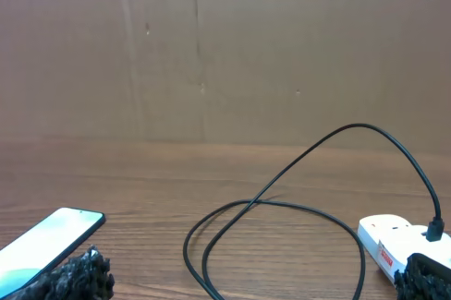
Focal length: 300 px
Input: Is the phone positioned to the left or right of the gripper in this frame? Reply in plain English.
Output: Easy: left.
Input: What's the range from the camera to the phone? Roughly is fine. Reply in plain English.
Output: I'd estimate 351 mm.
